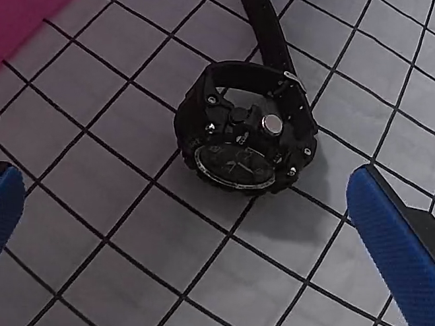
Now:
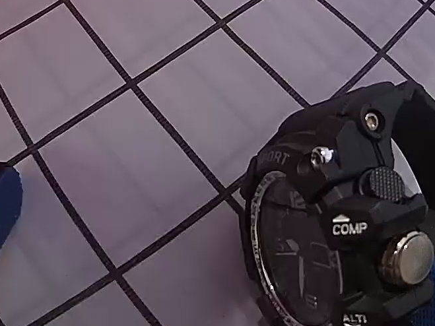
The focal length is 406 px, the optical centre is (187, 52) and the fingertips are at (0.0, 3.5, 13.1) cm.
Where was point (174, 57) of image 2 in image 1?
[149, 60]
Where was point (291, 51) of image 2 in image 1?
[214, 43]
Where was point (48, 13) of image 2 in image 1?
[65, 50]
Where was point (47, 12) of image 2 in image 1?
[65, 50]
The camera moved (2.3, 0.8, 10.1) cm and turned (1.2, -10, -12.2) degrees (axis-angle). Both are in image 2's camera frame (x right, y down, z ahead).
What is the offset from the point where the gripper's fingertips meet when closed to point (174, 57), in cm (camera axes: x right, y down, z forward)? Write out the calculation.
Same point in image 1: (149, 60)
Lens distortion: small
With the camera's turn undone = (149, 60) rotated by (-1.2, 10, 12.2) degrees = (218, 68)
Shift in x = 218 − 174 = 44 px
Pixels from centre = 218 − 187 = 31 px
Depth = (focal length × move right − pixels from centre × move ahead) / shift = (406 × 2.3 − 31 × 10.1) / 44 = (933.8 − 313.1) / 44 = 620.7 / 44 = 14.1 cm
Right of the camera = (x − centre x) × depth / focal length = (174 − 187) × 14.1 / 406 = -0.5 cm
Down from the camera = (y − centre y) × depth / focal length = (57 − 52) × 14.1 / 406 = 0.2 cm
From the fingertips = (right, down, depth) − fingertips = (-0.5, 0.2, 14.1) − (0.0, 3.5, 13.1) = (-0.5, -3.3, 1.0) cm
Between the fingers? no
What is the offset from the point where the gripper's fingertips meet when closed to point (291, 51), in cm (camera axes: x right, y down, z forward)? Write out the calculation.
Same point in image 1: (214, 43)
Lens distortion: small
With the camera's turn undone = (214, 43) rotated by (-1.2, 10, 12.2) degrees = (287, 65)
Shift in y = 65 − 51 = 14 px
Pixels from centre = 65 − 52 = 13 px
Depth = (focal length × move down − pixels from centre × move ahead) / shift = (406 × 0.8 − 13 × 10.1) / 14 = (324.8 − 131.3) / 14 = 193.5 / 14 = 13.8 cm
Right of the camera = (x − centre x) × depth / focal length = (291 − 187) × 13.8 / 406 = 3.5 cm
Down from the camera = (y − centre y) × depth / focal length = (51 − 52) × 13.8 / 406 = 0.0 cm
From the fingertips = (right, down, depth) − fingertips = (3.5, 0.0, 13.8) − (0.0, 3.5, 13.1) = (3.5, -3.5, 0.7) cm
Between the fingers? no
